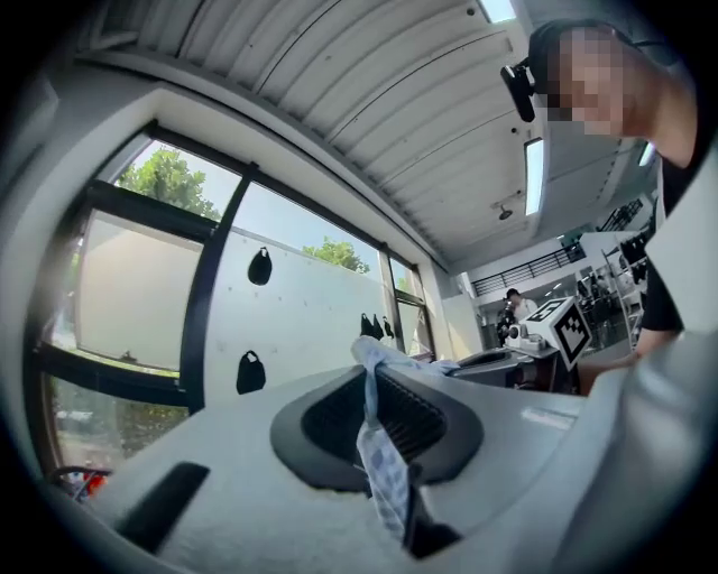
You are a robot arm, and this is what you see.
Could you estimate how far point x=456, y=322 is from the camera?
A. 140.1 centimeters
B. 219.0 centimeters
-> B.
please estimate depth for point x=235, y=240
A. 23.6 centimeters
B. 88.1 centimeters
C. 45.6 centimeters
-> B.
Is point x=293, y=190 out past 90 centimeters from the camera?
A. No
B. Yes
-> B.
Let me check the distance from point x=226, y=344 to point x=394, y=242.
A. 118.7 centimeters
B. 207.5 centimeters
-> B.
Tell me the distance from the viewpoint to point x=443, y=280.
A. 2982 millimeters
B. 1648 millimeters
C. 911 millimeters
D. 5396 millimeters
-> A.
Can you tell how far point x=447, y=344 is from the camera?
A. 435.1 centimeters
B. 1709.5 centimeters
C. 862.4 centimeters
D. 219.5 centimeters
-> D.
